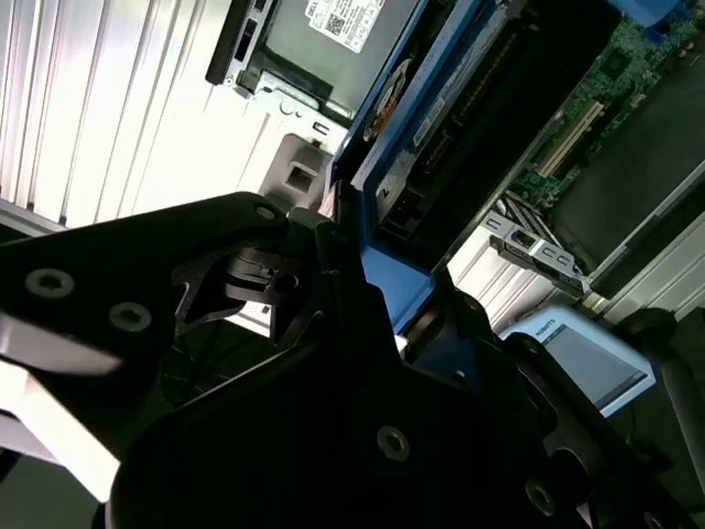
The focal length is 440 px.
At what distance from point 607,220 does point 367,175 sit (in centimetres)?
31.4

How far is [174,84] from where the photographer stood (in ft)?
1.477

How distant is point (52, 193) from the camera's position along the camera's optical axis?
1.709 feet

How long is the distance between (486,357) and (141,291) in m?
0.073

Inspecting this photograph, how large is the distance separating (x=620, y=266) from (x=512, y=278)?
20.8 cm

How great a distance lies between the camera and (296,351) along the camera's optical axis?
3.30 inches

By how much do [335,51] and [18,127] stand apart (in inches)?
16.10

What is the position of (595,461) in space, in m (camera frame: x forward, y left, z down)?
(0.097, -0.055, 0.045)

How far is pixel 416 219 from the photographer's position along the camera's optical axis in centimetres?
13.4

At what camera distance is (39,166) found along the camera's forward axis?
1.654 ft

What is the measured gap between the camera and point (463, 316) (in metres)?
0.120

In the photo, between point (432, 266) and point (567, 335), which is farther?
point (567, 335)

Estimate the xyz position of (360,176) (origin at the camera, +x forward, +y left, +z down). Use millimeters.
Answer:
(169, -4, -33)

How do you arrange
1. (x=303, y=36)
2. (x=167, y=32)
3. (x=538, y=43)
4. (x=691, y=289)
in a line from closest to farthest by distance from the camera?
(x=538, y=43) → (x=303, y=36) → (x=167, y=32) → (x=691, y=289)

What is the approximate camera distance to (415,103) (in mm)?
142

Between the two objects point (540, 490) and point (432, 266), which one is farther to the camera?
point (432, 266)

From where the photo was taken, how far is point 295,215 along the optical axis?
12.2cm

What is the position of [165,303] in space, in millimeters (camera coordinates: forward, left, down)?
(74, 31, 7)

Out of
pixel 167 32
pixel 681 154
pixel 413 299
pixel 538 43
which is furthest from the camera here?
pixel 167 32

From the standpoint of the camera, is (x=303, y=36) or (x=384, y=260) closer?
(x=384, y=260)

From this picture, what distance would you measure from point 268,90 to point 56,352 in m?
0.259

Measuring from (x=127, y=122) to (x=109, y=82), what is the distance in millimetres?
43

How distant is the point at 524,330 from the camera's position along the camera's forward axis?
21.74 inches
